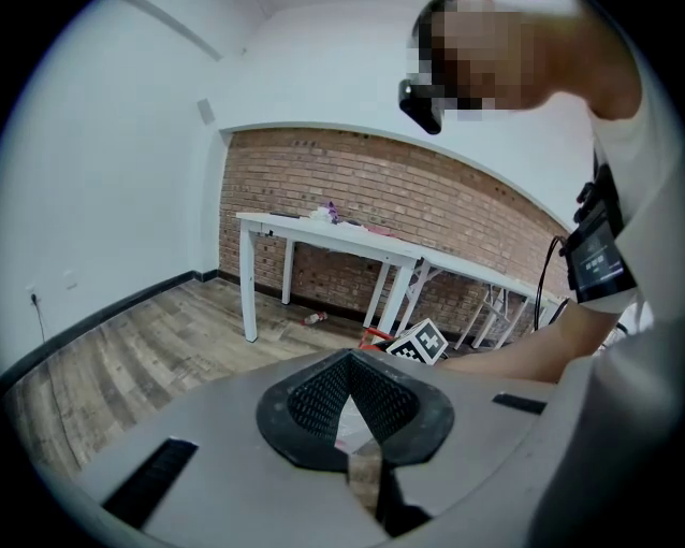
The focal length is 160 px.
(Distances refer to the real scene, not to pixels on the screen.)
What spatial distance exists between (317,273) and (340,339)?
0.539 metres

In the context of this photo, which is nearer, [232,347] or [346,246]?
[346,246]

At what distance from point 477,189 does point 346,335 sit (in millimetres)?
1468

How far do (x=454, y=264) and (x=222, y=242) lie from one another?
6.024 feet

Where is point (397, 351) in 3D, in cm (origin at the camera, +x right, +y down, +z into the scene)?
(10.1, 14.4, 27.5)

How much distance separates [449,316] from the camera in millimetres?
1228

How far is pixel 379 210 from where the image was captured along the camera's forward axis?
1.080m

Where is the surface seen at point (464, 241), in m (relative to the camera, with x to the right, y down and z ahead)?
(0.908, -0.244, 1.034)

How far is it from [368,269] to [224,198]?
4.738 feet

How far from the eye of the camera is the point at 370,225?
112.2cm

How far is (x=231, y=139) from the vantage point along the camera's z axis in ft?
3.461

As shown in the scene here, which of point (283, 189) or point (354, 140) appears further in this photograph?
point (283, 189)

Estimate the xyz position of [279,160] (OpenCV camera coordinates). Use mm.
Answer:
(-492, -882, 1073)

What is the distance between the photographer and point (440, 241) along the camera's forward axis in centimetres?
106.7

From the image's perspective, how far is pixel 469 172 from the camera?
2.875 feet

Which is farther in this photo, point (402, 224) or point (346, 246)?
point (402, 224)

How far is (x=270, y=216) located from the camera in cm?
74.1

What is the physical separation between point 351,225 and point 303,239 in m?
0.390

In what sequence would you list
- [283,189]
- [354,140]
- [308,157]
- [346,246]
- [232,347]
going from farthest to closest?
[283,189], [308,157], [354,140], [232,347], [346,246]

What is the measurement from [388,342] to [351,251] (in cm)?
35.4

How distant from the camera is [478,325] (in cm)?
121.0

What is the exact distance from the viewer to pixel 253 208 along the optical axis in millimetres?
1224

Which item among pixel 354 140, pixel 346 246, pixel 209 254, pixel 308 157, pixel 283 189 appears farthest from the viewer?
pixel 209 254
